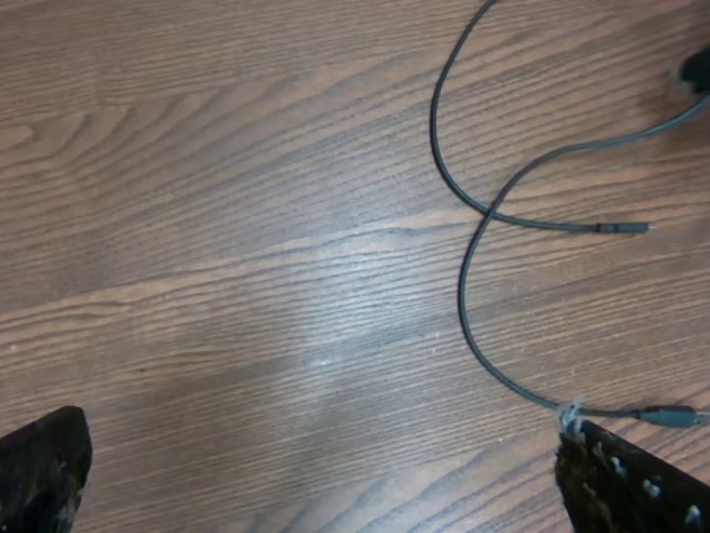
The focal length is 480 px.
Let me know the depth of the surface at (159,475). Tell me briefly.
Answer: Estimated at 29.2 cm.
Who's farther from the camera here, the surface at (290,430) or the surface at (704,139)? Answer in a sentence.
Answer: The surface at (704,139) is further.
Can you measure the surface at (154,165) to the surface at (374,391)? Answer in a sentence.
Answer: I'd say 21.3 cm.
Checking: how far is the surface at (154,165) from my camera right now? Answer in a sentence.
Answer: It's 32.2 cm away.
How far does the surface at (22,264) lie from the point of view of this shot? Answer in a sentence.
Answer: That's 30.1 cm.
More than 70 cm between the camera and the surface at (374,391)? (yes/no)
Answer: no
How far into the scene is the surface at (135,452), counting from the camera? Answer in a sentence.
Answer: That's 29.3 cm.
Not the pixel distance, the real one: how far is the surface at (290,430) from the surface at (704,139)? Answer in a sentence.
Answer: It's about 37.6 cm.
